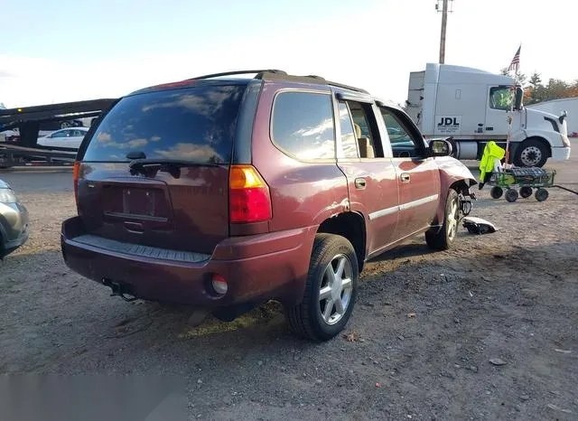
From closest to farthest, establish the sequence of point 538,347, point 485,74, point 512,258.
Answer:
point 538,347 < point 512,258 < point 485,74

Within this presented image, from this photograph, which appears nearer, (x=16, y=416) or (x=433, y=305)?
(x=16, y=416)

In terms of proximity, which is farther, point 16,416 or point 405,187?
point 405,187

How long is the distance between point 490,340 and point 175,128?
279 centimetres

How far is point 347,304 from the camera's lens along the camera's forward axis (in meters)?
3.67

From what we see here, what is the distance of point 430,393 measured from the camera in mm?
2795

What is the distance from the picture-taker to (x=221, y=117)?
286 cm

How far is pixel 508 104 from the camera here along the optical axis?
15.9m

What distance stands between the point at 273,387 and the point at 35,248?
15.5ft

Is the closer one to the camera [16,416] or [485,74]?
[16,416]

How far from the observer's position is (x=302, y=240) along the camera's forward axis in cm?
305

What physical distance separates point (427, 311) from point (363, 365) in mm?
1176

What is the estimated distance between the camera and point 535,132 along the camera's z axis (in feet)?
51.7

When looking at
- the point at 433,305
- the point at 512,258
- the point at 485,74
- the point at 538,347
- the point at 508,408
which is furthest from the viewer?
the point at 485,74

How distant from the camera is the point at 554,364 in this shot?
3.11 m

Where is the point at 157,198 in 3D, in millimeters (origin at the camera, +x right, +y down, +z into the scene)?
(-849, -79, 2943)

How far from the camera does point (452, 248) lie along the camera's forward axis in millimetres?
6043

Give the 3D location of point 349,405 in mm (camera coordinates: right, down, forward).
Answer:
(354, 1147, 2686)

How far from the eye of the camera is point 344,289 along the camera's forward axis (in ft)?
12.0

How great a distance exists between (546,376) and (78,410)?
2.96 meters

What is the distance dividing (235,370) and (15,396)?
1.36 metres

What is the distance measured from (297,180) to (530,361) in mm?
2048

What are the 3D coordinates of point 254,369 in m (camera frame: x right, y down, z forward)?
(-0.24, 1.08, 3.11)
